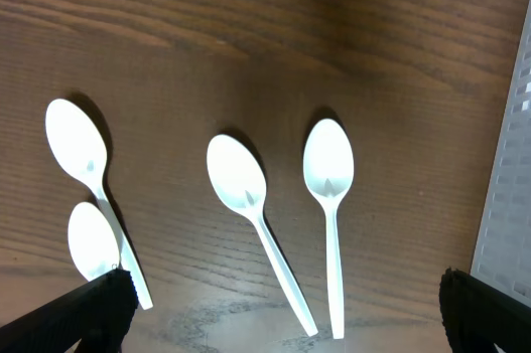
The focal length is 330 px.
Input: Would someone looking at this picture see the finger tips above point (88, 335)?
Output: yes
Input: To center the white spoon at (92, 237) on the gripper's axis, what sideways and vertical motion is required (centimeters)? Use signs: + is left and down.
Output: 14.1, 7.7
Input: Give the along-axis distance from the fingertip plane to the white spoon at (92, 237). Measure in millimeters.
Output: 123
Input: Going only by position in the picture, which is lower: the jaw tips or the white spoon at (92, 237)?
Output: the jaw tips
